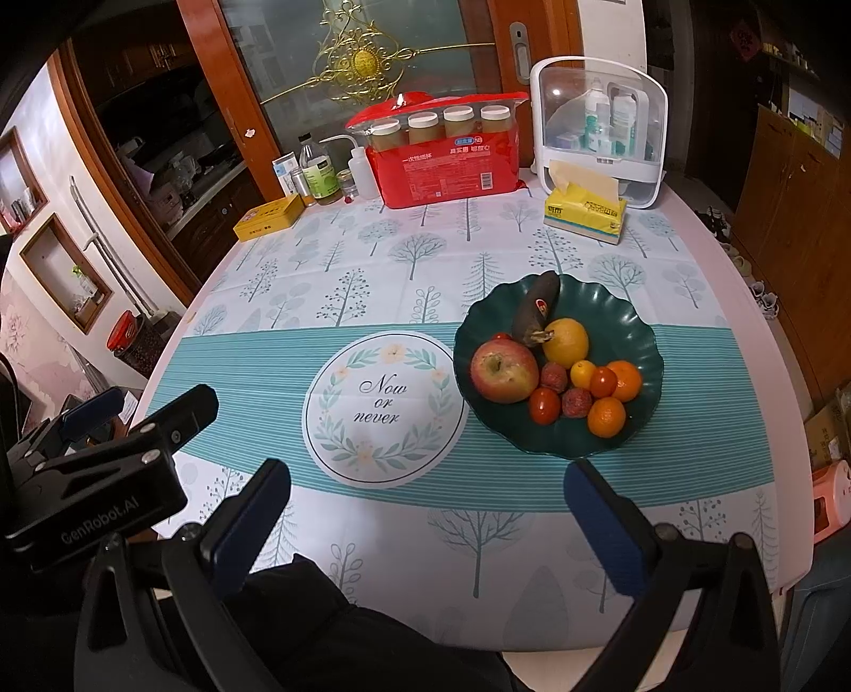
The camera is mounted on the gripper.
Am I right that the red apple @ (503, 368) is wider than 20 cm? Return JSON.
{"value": false}

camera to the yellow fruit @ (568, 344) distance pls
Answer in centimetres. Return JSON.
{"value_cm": 30.7}

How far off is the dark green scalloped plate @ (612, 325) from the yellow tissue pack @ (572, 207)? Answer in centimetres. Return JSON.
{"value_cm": 22.9}

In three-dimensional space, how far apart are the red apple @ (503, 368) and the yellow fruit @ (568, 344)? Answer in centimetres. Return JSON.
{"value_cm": 7.7}

